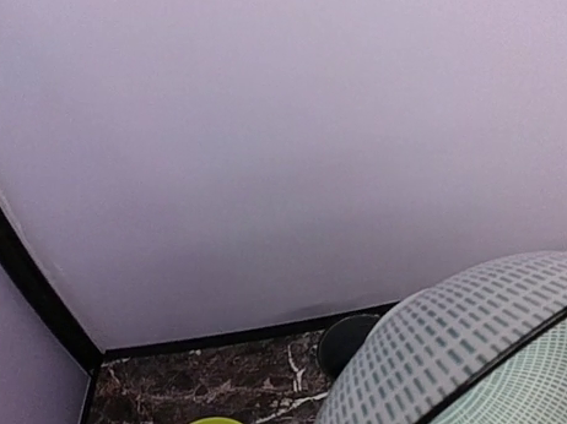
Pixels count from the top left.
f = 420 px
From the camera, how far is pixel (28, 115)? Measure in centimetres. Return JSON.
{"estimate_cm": 38.9}
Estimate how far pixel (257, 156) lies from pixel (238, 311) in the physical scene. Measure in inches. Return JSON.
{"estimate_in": 9.0}
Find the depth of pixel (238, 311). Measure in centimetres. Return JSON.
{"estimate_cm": 55.2}
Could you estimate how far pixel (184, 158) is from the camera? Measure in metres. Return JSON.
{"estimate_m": 0.430}
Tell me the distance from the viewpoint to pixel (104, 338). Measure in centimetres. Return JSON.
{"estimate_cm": 58.1}
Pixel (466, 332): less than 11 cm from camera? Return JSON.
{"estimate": true}
